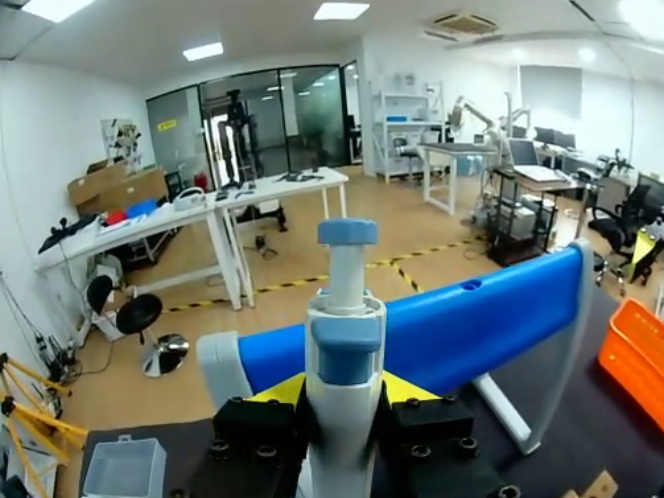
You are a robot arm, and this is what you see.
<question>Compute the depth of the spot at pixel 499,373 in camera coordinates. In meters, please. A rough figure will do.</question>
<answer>0.36 m</answer>
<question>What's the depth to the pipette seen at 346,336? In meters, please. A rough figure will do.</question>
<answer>0.08 m</answer>
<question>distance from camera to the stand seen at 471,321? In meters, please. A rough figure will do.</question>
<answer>0.14 m</answer>
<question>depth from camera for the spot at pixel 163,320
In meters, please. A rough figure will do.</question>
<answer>1.78 m</answer>
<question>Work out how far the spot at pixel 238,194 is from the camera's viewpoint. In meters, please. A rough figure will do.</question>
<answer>1.60 m</answer>
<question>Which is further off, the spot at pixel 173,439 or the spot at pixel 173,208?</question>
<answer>the spot at pixel 173,208</answer>
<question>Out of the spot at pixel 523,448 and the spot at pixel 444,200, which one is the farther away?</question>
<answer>the spot at pixel 444,200</answer>
